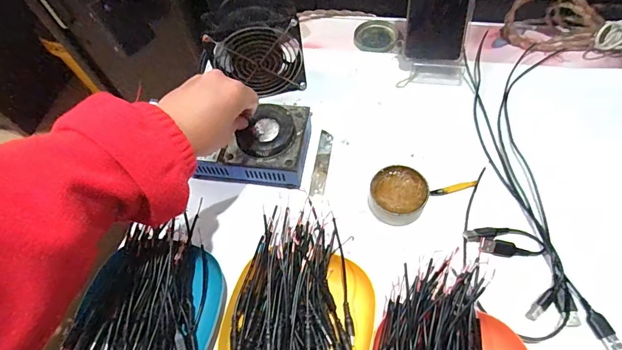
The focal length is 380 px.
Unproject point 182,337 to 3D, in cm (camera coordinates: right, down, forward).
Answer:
(-12.3, 15.6, 36.2)

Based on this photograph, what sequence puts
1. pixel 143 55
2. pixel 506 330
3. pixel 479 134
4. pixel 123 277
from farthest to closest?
pixel 143 55 > pixel 479 134 > pixel 123 277 > pixel 506 330

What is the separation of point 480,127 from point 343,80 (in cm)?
19.6

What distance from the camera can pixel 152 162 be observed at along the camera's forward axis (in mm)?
292

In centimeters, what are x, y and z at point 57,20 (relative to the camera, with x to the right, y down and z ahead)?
(-52.4, -31.9, 77.8)

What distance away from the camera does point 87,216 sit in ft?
0.880

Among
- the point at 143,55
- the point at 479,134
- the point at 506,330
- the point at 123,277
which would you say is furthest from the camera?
the point at 143,55

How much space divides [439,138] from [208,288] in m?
0.328

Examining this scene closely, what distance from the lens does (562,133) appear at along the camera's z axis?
1.755ft

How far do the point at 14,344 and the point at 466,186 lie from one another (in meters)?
0.439

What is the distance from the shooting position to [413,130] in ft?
1.602

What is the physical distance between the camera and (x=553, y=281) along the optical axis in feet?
1.216

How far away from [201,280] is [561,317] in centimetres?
35.4

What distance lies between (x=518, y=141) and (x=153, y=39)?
0.674 m

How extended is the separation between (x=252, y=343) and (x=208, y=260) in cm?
9.8

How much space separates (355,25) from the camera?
59.9 cm

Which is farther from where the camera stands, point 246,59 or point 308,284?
point 246,59

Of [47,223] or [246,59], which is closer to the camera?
[47,223]

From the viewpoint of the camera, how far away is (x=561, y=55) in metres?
0.527

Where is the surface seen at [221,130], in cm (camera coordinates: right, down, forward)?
(-8.3, -4.1, 34.9)

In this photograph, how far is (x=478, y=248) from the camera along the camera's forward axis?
1.296ft

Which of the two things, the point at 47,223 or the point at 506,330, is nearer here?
the point at 47,223

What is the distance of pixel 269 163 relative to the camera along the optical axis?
0.430 meters
